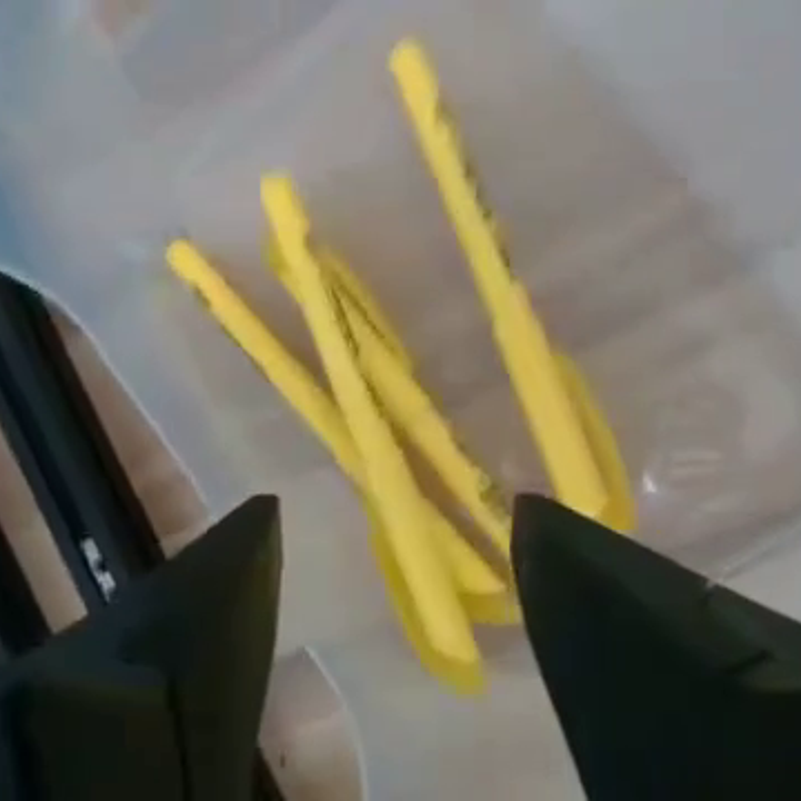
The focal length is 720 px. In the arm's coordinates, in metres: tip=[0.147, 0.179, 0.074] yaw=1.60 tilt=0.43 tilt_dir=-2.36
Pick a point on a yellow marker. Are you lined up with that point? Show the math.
Yellow marker: pixel (392, 492)
Where the gripper would land: (468, 472)
Gap right in the image ≈ -0.015 m
Gap up in the image ≈ -0.003 m
Image right, in the arm's axes = (cos(yaw), sin(yaw)) = (cos(1.60), sin(1.60)) = (-0.029, 1.000)
Image up, in the arm's axes = (-sin(yaw), cos(yaw)) = (-1.000, -0.029)
Move = gap right · image right + gap up · image up = -0.015 · (-0.029, 1.000) + (-0.003) · (-1.000, -0.029) = (0.003, -0.015) m
Target = tip + move = (0.147, 0.179) + (0.003, -0.015) = (0.150, 0.164) m
Length of the move = √(0.003² + (-0.015)²) = 0.015 m
Lined up (within 0.02 m)? 0.015 < 0.02, so yes
